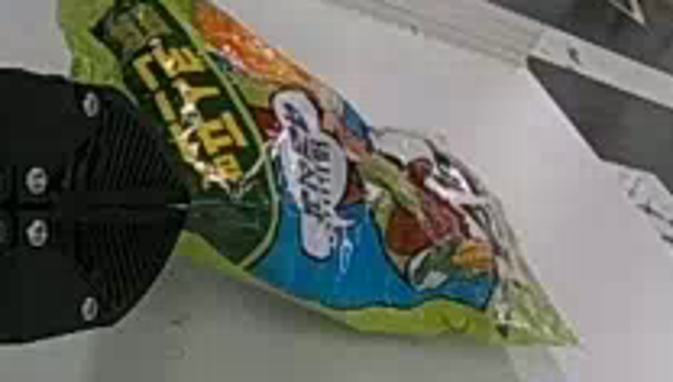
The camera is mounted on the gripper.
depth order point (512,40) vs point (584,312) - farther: point (512,40)
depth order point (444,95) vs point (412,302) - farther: point (444,95)
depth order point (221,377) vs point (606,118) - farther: point (606,118)
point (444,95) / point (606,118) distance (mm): 2948
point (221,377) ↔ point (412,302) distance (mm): 81
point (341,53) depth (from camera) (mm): 510
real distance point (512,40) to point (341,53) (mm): 230
